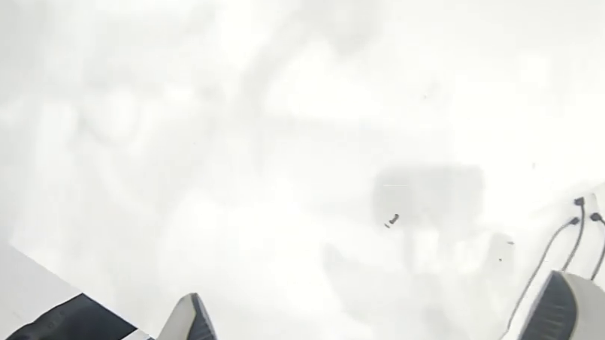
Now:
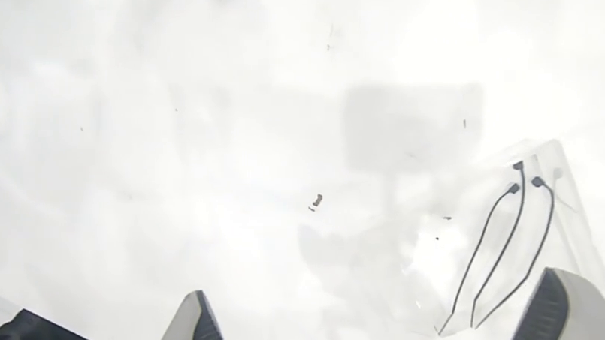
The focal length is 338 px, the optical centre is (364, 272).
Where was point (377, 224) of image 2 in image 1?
[447, 244]
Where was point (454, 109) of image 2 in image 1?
[526, 152]
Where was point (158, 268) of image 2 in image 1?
[231, 268]
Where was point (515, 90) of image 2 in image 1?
[580, 141]
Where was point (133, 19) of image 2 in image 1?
[264, 63]
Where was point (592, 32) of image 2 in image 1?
out of view
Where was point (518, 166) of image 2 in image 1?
[579, 202]
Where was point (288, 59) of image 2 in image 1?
[389, 102]
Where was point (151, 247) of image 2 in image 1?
[229, 248]
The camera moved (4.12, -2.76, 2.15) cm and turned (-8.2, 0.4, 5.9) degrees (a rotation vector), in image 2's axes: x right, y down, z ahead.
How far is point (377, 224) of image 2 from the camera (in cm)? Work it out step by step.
Same point in image 1: (447, 244)
Lens distortion: small
Corrected for the turn = (447, 244) rotated by (8.2, -0.4, -5.9) degrees = (441, 186)
Shift in x = 441 - 377 = 64 px
Pixels from centre = 441 - 364 = 77 px
Depth = (focal length * move right - pixels from centre * move ahead) / shift = (338 * 4.12 - 77 * 2.15) / 64 = (1392.56 - 165.55) / 64 = 1227.01 / 64 = 19.2 cm
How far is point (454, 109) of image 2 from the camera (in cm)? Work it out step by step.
Same point in image 1: (526, 152)
Lens distortion: small
Corrected for the turn = (526, 152) rotated by (8.2, -0.4, -5.9) degrees = (517, 77)
Shift in x = 517 - 454 = 63 px
Pixels from centre = 517 - 364 = 153 px
Depth = (focal length * move right - pixels from centre * move ahead) / shift = (338 * 4.12 - 153 * 2.15) / 63 = (1392.56 - 328.95) / 63 = 1063.61 / 63 = 16.9 cm
